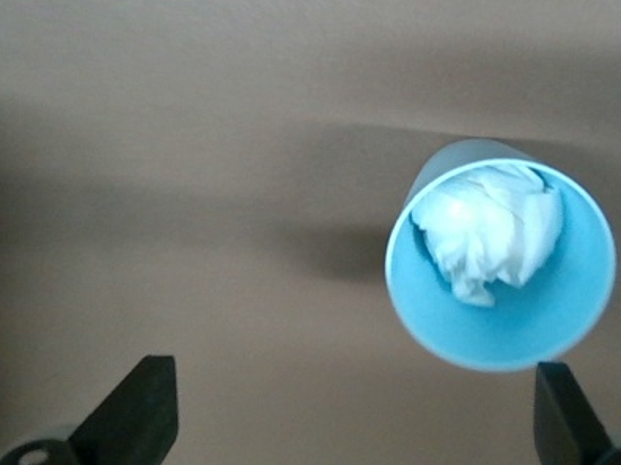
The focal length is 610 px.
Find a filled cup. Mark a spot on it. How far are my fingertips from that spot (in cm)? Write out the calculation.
Where the fingertips would meet: at (356, 394), depth ~ 16.4 cm
Filled cup: at (500, 253), depth ~ 24.8 cm
Forward = object depth - fingertip depth = 24.8 - 16.4 = 8.4 cm
Right of the fingertips ~ 5.3 cm
Down from the fingertips ~ -2.6 cm
Straight-line distance = sqrt(forward**2 + right**2 + down**2) = sqrt(8.4**2 + 5.3**2 + (-2.6)**2) = 10.3 cm
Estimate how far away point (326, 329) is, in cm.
30.5
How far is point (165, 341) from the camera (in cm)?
30.8
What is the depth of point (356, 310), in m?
0.302
